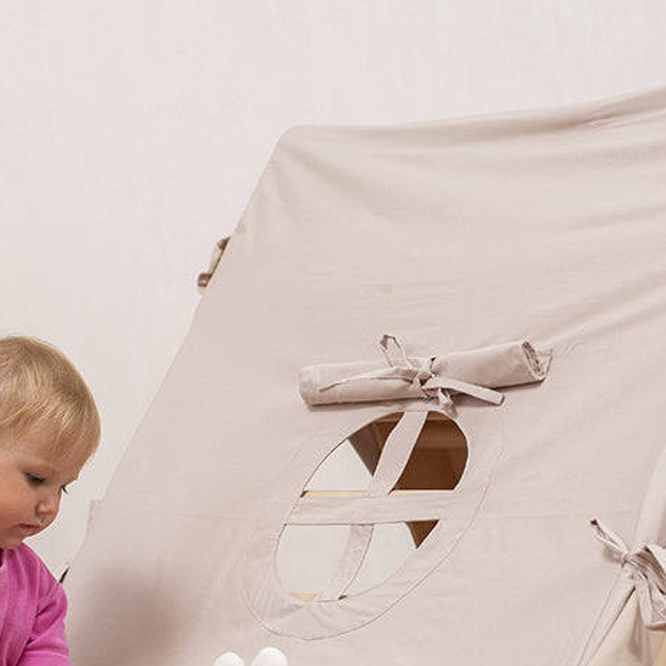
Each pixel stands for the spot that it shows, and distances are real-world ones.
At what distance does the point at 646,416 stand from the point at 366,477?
1.17 meters

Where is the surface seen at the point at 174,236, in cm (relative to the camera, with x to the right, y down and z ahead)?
(-25, -15, 251)

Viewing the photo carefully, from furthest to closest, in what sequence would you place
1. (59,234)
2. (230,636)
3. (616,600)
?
(59,234) > (230,636) > (616,600)

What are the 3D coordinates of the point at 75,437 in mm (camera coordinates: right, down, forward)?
(-239, 97, 1478)

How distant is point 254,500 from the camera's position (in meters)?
1.58

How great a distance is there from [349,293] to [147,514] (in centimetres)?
32

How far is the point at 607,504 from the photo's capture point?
130cm

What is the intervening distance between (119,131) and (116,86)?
72 mm

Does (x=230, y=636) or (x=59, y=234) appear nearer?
(x=230, y=636)

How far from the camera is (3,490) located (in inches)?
57.6

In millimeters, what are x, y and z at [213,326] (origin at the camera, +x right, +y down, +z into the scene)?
(-136, -7, 1801)

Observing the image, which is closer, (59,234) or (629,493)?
(629,493)

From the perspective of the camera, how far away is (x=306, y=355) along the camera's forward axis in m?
1.67

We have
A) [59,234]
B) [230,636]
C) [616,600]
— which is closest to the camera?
[616,600]

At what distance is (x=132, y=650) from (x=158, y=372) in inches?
36.9

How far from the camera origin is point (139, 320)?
2.48 m

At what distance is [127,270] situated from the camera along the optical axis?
2480mm

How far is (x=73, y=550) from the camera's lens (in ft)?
7.90

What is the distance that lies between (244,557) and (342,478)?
1015 mm

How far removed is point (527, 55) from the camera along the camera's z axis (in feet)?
8.93

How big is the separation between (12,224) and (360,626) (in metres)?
1.24

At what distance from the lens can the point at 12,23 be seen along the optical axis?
2469 millimetres

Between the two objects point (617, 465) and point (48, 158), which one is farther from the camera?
point (48, 158)
